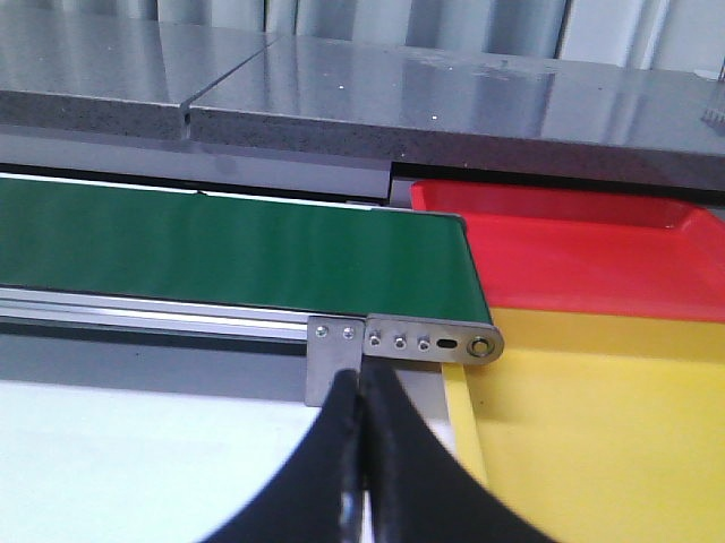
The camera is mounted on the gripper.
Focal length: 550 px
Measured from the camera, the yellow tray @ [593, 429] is 34.7 centimetres away.
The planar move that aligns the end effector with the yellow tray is 14.3 centimetres to the right and 15.0 centimetres down.
